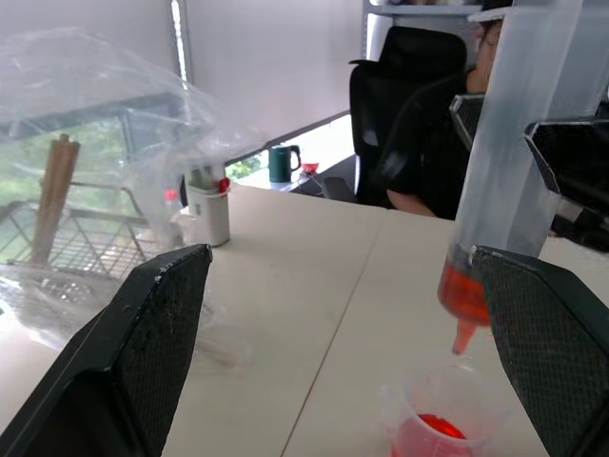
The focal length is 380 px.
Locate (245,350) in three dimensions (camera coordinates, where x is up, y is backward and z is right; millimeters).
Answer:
(-133, -415, -67)

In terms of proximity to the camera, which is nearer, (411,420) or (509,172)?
(509,172)

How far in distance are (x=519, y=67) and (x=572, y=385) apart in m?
0.109

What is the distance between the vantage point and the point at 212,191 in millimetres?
563

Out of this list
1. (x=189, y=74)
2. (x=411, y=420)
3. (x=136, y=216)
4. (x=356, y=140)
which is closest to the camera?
(x=411, y=420)

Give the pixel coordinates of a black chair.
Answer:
(400,86)

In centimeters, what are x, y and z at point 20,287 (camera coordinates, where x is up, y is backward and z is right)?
(-4.8, -31.3, -24.1)

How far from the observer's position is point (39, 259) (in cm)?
31.6

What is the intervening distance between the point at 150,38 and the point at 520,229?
929 millimetres

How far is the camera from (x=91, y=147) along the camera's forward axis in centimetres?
32.9

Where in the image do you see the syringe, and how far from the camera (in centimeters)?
(504, 182), 14.4 centimeters

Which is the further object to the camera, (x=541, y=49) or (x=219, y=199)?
(x=219, y=199)

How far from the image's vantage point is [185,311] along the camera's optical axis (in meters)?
0.082

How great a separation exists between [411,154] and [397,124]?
85 mm

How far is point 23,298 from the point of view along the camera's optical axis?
319mm

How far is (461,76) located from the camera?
889mm

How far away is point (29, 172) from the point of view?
321 millimetres

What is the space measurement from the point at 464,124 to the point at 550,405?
0.446ft

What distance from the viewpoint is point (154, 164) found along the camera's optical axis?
1.081 feet
